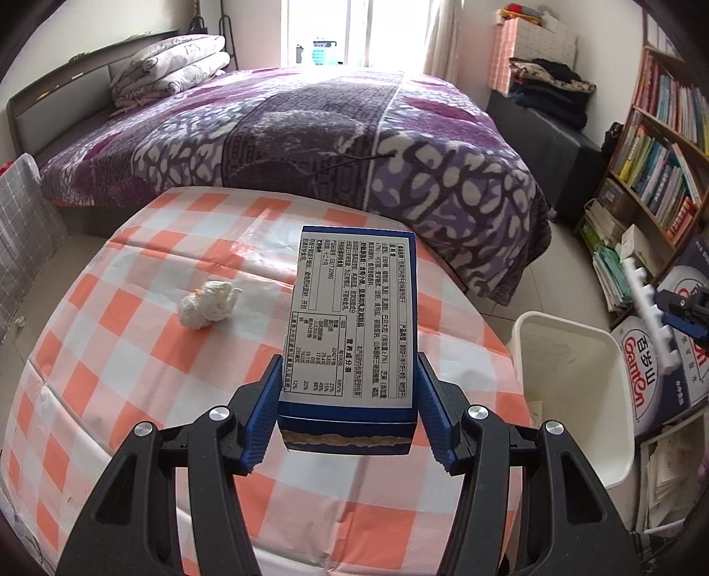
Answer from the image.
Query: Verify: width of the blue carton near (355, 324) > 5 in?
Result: No.
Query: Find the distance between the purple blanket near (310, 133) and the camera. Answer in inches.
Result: I'd estimate 15 in.
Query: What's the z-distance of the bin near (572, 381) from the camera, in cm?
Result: Somewhere near 32 cm.
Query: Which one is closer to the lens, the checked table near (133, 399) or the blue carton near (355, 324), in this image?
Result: The blue carton is nearer.
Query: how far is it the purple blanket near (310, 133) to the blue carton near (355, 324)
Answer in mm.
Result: They're about 371 mm apart.
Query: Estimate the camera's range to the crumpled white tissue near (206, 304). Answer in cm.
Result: Roughly 22 cm.
